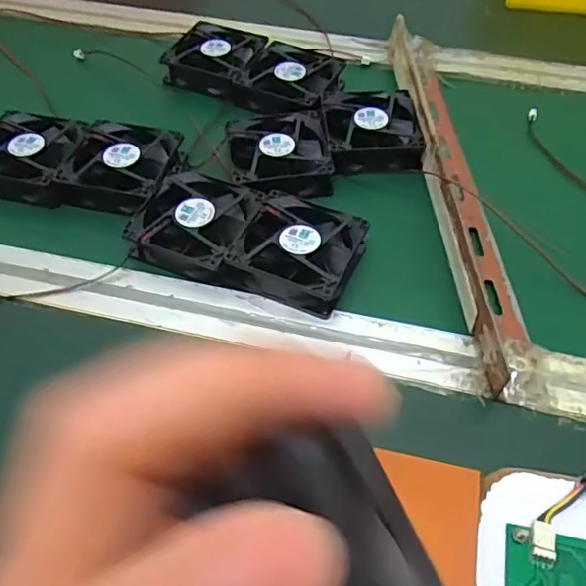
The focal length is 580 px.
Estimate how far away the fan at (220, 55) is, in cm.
55.3
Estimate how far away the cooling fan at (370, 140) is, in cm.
49.6
